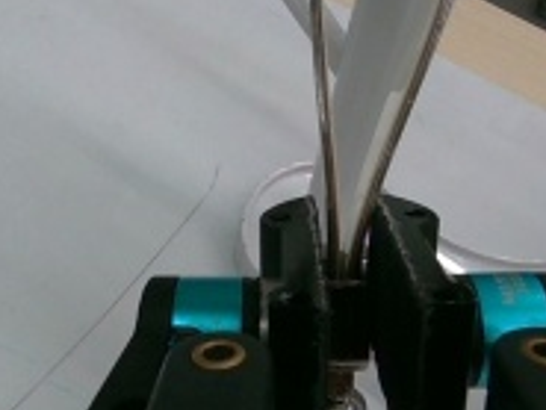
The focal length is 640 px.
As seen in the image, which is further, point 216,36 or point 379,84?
point 216,36

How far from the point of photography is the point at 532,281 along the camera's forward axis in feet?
0.279

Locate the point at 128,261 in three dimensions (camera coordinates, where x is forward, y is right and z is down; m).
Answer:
(0.209, -0.047, 0.018)

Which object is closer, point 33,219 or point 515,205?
point 33,219

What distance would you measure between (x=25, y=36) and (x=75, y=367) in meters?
0.141

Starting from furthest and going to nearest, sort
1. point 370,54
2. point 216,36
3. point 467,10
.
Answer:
1. point 467,10
2. point 216,36
3. point 370,54

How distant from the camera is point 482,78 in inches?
10.97

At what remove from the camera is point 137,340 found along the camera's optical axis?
0.270ft

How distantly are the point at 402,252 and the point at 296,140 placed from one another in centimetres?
15.9

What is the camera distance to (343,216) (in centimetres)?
11.3

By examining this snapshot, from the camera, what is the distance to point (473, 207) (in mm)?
238

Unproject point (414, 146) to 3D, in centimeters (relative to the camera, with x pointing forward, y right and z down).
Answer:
(25.2, 5.5, -2.3)

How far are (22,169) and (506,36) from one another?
0.766 feet

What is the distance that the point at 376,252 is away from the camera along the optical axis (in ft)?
0.348

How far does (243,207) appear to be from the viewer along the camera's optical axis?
222mm

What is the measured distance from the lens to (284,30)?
0.280 meters

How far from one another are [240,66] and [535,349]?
8.27 inches

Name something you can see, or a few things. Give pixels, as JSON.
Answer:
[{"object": "thin key ring", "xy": [361, 98]}]
